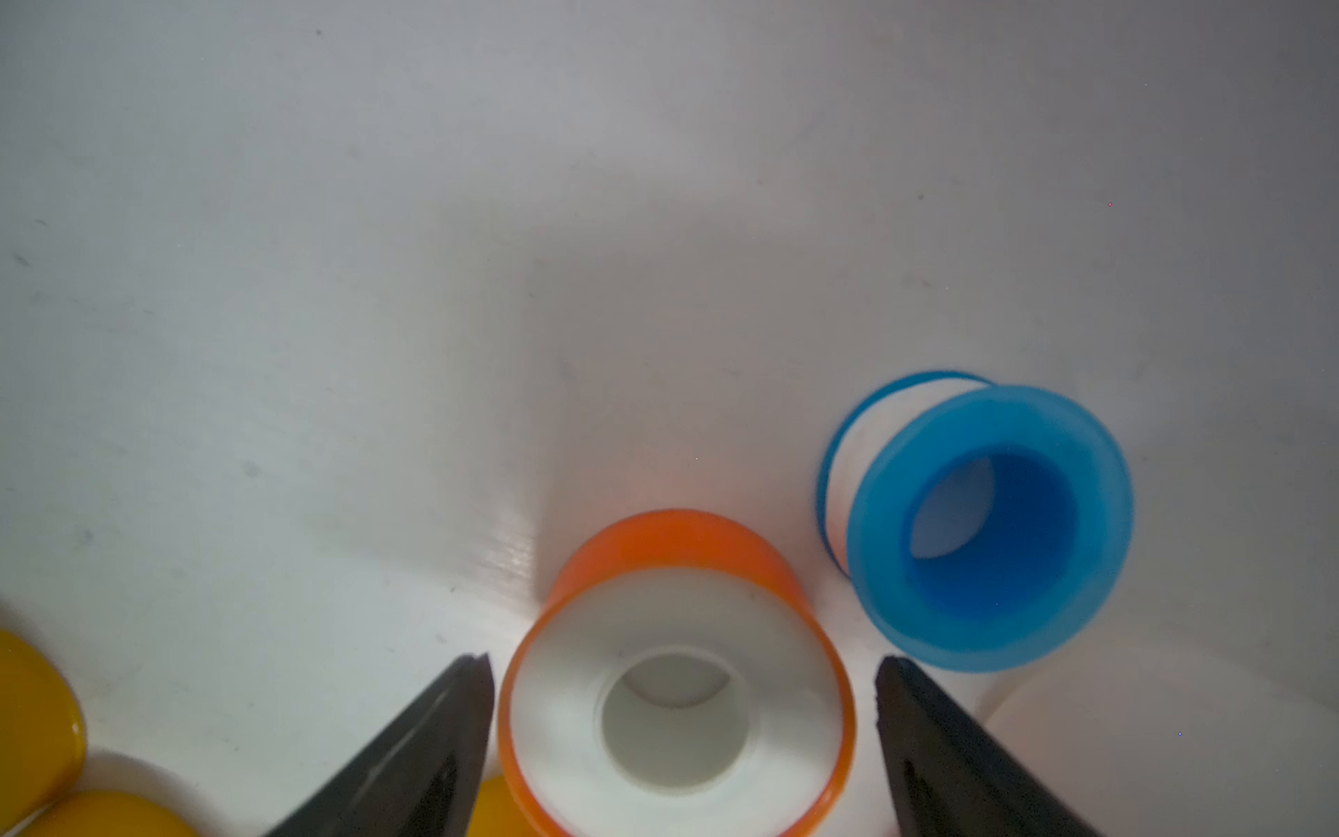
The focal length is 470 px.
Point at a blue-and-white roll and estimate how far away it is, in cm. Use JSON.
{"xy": [1088, 508], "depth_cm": 8.9}
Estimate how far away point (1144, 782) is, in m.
0.123
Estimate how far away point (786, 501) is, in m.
0.112
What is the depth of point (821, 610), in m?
0.119
